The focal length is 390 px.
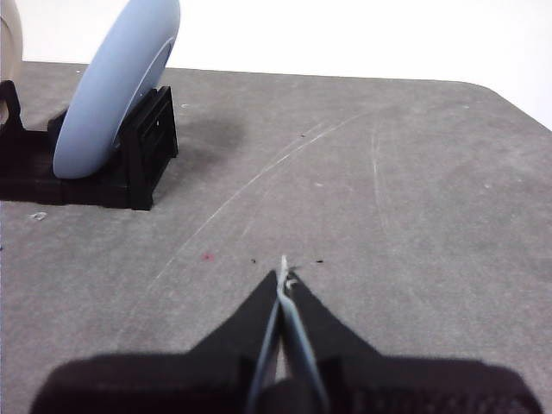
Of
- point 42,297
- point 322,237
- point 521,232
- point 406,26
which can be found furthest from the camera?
point 406,26

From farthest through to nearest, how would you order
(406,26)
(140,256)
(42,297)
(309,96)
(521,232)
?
(406,26) → (309,96) → (521,232) → (140,256) → (42,297)

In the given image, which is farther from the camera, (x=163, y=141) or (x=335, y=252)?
(x=163, y=141)

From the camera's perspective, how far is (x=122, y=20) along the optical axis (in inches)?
10.24

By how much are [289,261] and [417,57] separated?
57.0 centimetres

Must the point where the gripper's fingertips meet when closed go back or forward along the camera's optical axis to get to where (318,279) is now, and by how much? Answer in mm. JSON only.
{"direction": "forward", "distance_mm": 162}

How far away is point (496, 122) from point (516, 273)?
0.35m

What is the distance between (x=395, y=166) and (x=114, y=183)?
0.991ft

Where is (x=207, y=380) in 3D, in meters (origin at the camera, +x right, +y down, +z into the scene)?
(-0.010, 0.024, 0.053)

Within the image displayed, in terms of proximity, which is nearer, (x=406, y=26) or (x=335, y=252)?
(x=335, y=252)

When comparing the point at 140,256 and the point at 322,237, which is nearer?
the point at 140,256

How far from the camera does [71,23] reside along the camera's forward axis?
673mm

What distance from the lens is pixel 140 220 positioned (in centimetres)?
34.2

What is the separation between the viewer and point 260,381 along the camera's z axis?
0.280 ft

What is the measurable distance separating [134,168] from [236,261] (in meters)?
0.12

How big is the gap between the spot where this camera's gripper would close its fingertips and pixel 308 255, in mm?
185

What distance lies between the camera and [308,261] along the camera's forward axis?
1.021 feet

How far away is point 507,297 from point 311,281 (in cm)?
14.6

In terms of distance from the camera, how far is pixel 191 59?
2.339ft

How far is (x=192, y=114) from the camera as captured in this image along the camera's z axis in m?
0.54

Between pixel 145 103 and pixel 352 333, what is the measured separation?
1.047ft

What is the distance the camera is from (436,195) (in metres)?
0.41

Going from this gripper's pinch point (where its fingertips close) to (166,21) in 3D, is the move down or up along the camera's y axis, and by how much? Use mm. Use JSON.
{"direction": "up", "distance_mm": 171}

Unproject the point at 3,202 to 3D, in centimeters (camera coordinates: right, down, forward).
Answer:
(-25.0, -0.3, 35.0)

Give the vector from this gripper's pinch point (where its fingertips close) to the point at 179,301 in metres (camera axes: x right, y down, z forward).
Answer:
(-0.071, 0.040, 0.136)

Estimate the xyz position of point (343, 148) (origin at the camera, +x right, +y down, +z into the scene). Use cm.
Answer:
(7.6, -7.1, 48.4)

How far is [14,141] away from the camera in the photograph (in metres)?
0.42
